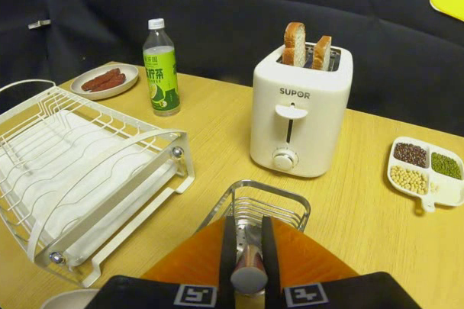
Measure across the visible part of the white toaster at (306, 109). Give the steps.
Physical size ≈ 11.3 cm
Opposite edges: (252, 101), (343, 115)
Size in pixels = √((343 − 252)² + (115 − 101)²) = 92 px
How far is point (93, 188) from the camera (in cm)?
29.2
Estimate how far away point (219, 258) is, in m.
0.092
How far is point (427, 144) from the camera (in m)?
0.388
